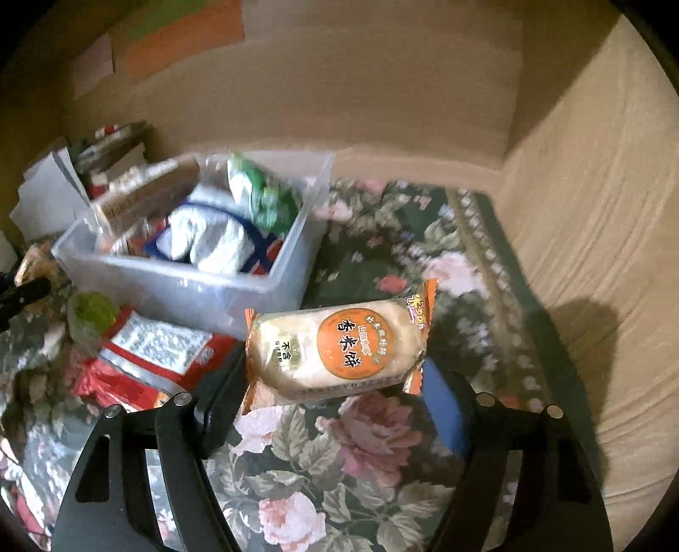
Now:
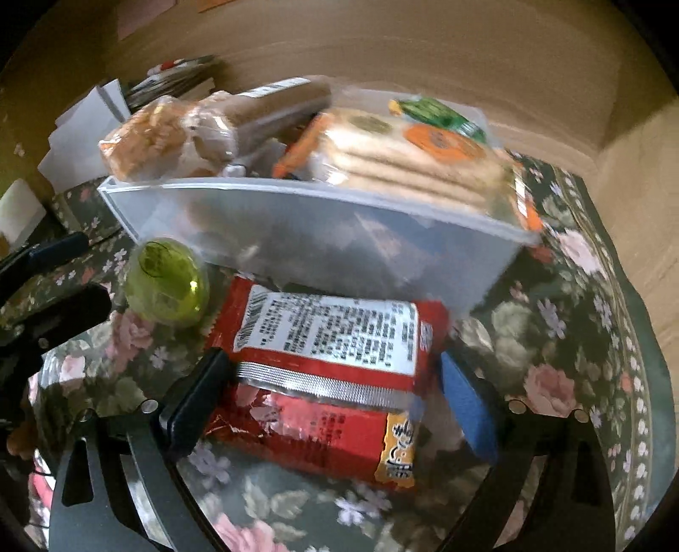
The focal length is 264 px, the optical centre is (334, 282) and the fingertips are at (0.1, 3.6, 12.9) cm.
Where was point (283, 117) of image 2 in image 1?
[148, 203]
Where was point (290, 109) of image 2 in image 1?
[154, 195]
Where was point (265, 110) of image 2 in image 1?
[133, 201]
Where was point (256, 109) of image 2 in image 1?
[126, 202]
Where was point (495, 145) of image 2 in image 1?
[321, 201]
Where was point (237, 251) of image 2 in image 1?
[130, 301]
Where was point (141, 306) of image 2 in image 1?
[78, 338]
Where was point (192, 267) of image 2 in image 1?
[111, 312]
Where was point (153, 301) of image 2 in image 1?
[84, 334]
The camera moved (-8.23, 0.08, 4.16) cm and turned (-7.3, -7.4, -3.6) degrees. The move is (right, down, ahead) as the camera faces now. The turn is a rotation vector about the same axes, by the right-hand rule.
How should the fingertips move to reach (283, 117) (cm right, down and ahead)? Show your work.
Match in image 1: (148, 203)
Lens distortion: too large to triangulate
Depth ~ 13.1 cm
Right of the camera ~ -3.0 cm
Down from the camera ~ -9.7 cm
Offset = (right, down, depth) - fingertips = (-3.0, -9.7, 13.1) - (0.1, 3.6, 12.9) = (-3.1, -13.3, 0.2) cm
Between the fingers? no
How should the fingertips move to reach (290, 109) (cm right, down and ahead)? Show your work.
Match in image 1: (154, 195)
Lens distortion: too large to triangulate
Depth ~ 13.4 cm
Right of the camera ~ -2.6 cm
Down from the camera ~ -10.6 cm
Offset = (right, down, depth) - fingertips = (-2.6, -10.6, 13.4) - (0.1, 3.6, 12.9) = (-2.7, -14.2, 0.5) cm
Between the fingers? no
